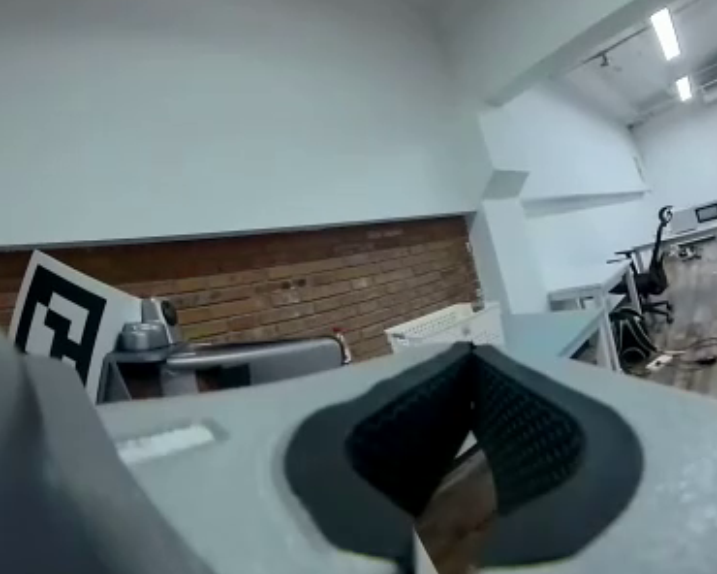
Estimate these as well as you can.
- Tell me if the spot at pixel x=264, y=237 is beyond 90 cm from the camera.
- yes
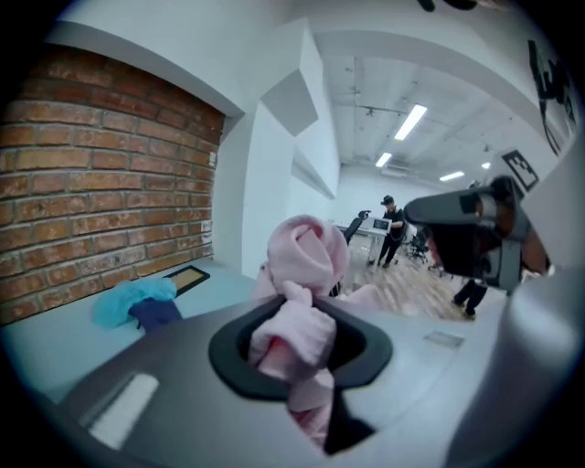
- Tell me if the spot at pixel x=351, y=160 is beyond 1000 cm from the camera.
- no
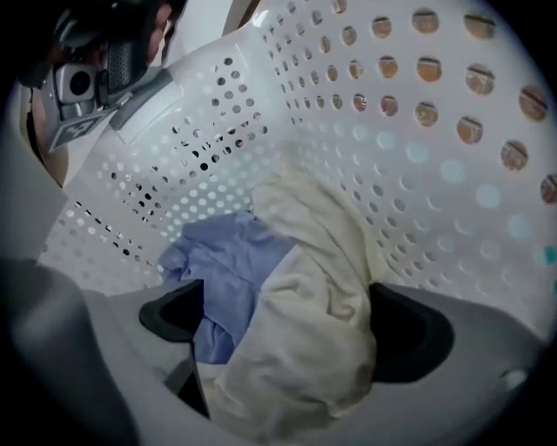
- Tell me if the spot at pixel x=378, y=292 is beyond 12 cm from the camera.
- no
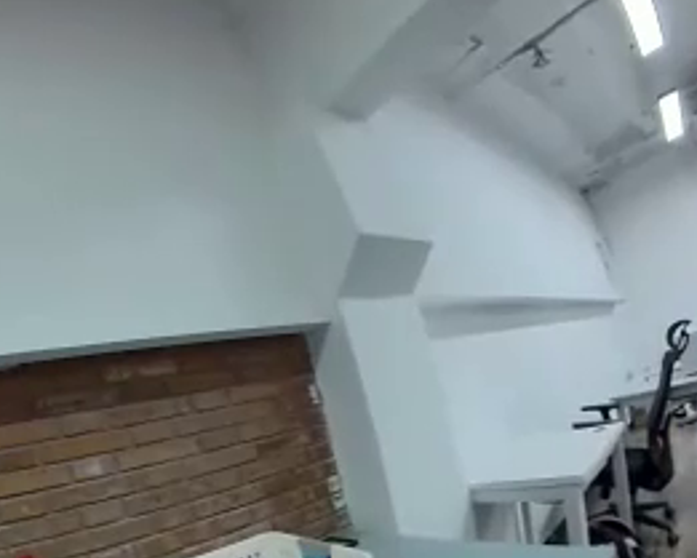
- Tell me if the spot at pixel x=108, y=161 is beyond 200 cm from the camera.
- no
